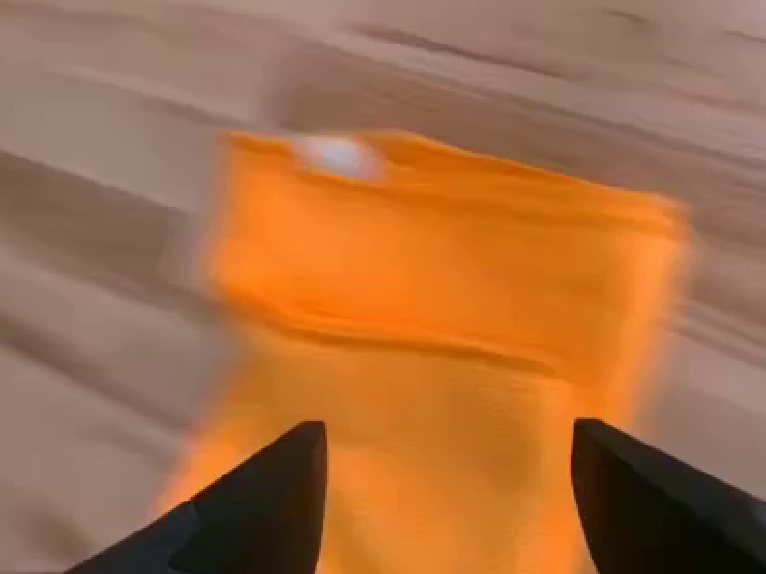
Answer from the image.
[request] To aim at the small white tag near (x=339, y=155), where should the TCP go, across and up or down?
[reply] Left: 3.3 centimeters / up: 3.7 centimeters
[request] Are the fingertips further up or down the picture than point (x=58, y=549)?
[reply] Up
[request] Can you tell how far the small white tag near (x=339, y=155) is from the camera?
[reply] About 24.6 centimeters
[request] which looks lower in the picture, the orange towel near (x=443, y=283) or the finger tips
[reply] The finger tips
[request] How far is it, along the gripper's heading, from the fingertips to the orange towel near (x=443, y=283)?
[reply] About 12.5 centimeters
